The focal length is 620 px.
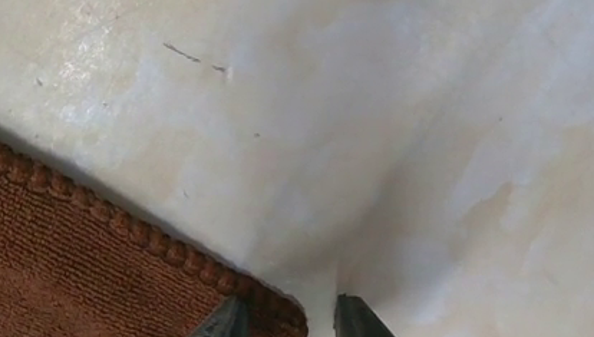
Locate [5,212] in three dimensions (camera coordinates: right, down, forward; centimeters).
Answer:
(-6.3, 1.0, 13.5)

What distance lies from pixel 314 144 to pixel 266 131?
0.01m

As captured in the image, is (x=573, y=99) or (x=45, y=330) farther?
(x=45, y=330)

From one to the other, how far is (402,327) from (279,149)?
0.185 ft

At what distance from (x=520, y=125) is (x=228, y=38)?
63 mm

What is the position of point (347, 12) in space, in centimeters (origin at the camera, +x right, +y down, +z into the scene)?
(1.0, -3.0, 12.1)

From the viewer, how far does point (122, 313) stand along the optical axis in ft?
0.48

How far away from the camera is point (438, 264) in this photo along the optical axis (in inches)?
5.69

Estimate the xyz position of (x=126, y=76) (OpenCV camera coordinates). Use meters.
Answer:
(-0.033, -0.018, 0.125)

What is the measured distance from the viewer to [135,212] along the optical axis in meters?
0.14

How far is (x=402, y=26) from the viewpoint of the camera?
0.401 ft

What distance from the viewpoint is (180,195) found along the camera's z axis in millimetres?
136

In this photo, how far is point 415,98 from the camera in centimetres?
12.8

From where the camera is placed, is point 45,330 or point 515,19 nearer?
point 515,19

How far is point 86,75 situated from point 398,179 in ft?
0.22

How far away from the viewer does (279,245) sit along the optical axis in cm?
14.1

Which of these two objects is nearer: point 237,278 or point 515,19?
point 515,19

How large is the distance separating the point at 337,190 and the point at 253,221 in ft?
0.07

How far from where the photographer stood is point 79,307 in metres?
0.15

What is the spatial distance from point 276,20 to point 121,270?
6.6 centimetres

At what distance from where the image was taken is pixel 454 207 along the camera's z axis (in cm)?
13.8
